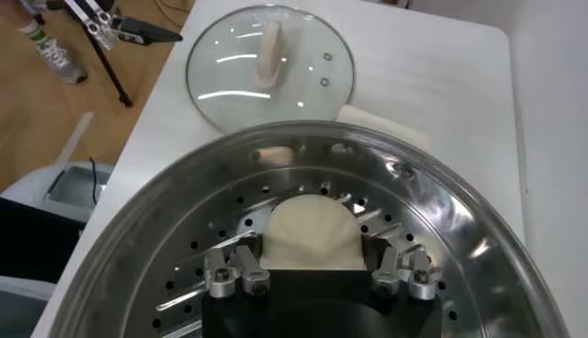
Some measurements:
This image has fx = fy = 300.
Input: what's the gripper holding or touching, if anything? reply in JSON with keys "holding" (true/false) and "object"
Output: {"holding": true, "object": "round pale bun-like item"}
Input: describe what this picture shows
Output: A gripper holds a round, pale bun-like item over a perforated metal steamer pan on a white table, with a glass lid lying behind it.
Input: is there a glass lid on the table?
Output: Yes, a clear round one.
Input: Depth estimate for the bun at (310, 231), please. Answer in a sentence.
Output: I'd estimate 232 mm.
